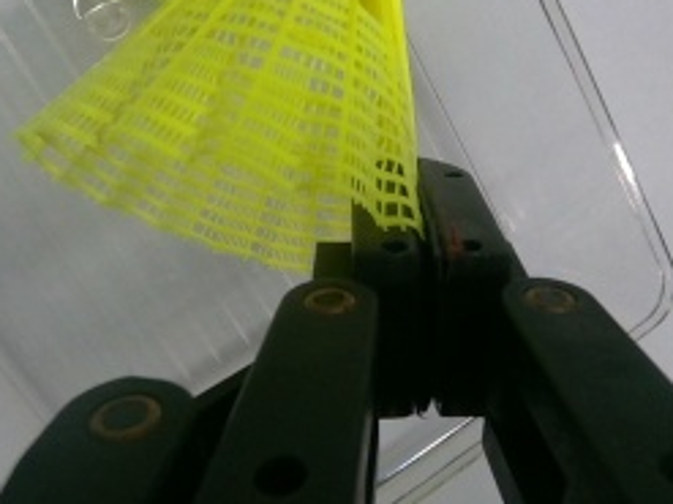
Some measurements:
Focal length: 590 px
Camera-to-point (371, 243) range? 9.3 cm.
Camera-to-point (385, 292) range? 8.8 cm.
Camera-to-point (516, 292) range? 8.0 cm.
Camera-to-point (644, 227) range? 21.6 cm.
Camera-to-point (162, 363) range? 18.3 cm.
